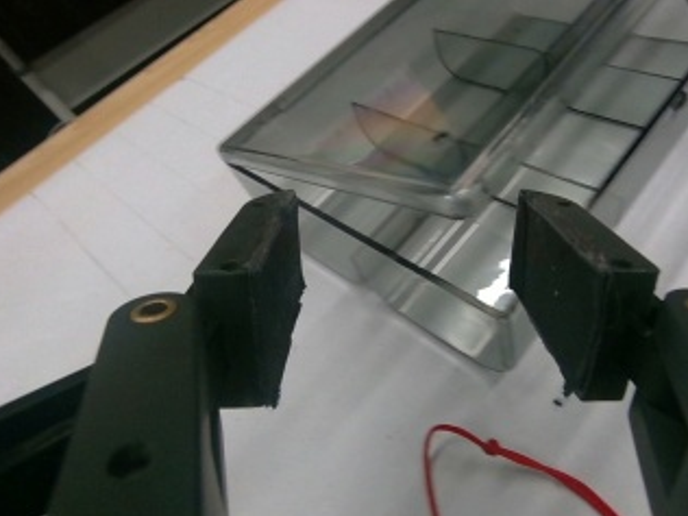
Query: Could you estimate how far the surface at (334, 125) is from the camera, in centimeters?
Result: The camera is 20.6 cm from the surface at (334, 125).
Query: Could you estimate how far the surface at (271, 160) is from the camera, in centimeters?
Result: The camera is 18.0 cm from the surface at (271, 160).
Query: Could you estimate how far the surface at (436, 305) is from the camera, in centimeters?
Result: The camera is 13.5 cm from the surface at (436, 305).
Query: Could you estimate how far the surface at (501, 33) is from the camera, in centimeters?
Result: The camera is 24.7 cm from the surface at (501, 33).
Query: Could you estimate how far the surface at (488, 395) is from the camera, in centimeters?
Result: The camera is 14.1 cm from the surface at (488, 395).
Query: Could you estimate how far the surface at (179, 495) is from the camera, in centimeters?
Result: The camera is 4.8 cm from the surface at (179, 495).
